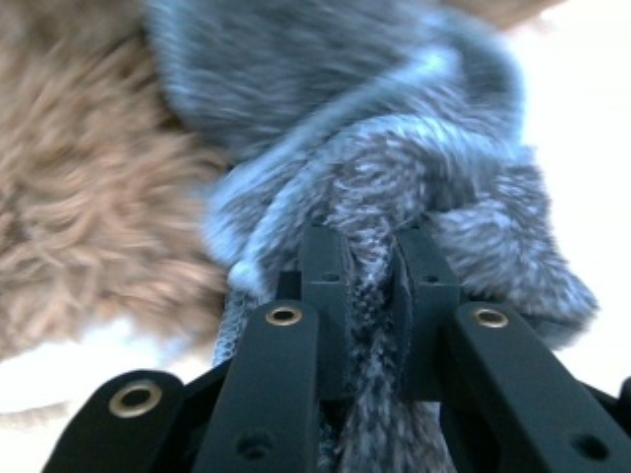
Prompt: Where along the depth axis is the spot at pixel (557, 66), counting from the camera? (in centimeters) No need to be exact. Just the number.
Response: 16

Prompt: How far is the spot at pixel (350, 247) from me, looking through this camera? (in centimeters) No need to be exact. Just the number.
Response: 10

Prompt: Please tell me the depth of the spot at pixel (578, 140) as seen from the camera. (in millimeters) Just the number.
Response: 152

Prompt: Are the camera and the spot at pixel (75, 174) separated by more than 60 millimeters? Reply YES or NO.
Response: YES

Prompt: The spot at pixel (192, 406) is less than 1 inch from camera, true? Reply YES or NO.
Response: NO

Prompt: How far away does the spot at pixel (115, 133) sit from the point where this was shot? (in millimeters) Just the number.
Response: 113

